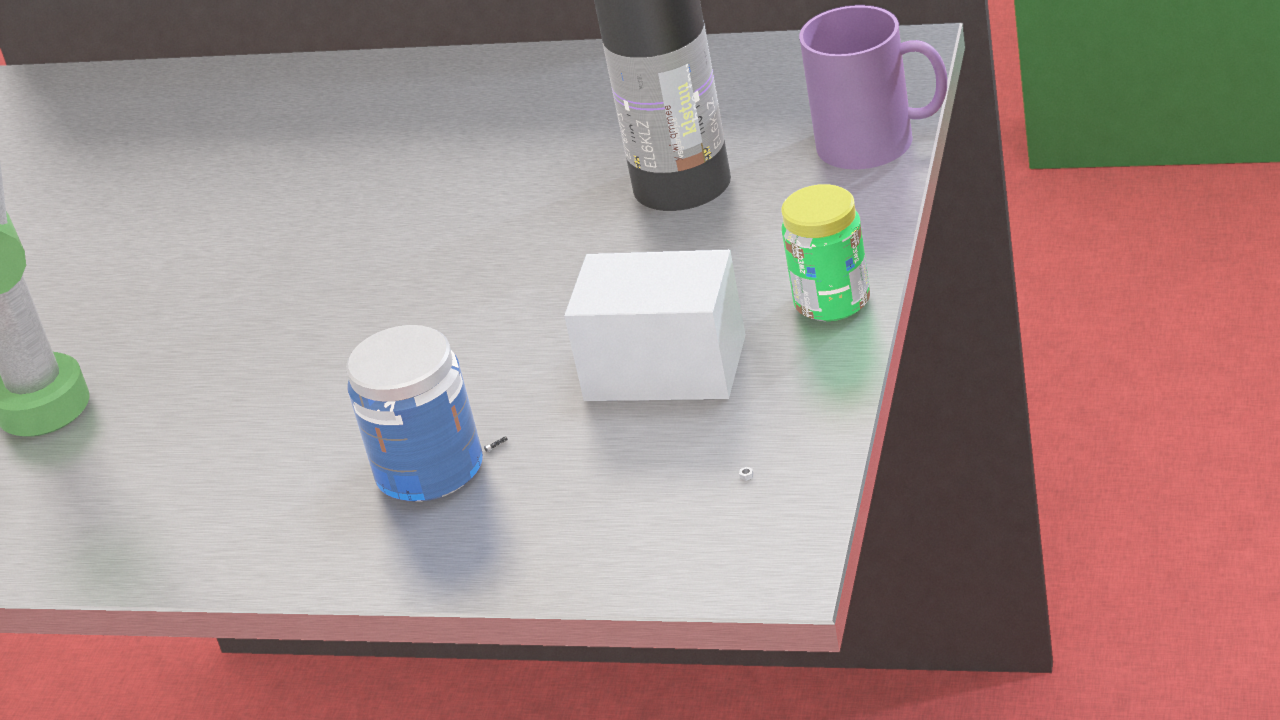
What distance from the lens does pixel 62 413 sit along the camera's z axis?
2069mm

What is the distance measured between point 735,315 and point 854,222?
4.70 inches

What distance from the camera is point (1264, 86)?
12.055ft

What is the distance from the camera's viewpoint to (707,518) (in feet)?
6.051

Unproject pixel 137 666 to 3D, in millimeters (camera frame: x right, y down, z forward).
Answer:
(-657, 401, 3271)

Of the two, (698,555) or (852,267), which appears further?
(852,267)

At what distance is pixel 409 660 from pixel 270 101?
3.168ft

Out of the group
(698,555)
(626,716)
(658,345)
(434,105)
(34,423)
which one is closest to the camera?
(698,555)

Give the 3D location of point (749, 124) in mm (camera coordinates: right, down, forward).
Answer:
(100, -215, 2280)

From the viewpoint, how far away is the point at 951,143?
8.378 ft

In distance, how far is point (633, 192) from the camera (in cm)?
221.6

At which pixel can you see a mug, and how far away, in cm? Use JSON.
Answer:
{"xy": [862, 86], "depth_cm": 213.9}

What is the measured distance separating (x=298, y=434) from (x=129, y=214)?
0.430 meters

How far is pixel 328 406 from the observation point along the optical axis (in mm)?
2039

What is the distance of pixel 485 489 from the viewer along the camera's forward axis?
191.7 centimetres

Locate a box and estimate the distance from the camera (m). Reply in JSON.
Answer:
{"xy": [656, 326], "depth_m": 1.924}

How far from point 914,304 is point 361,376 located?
37.99 inches

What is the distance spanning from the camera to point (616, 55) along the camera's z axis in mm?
2108
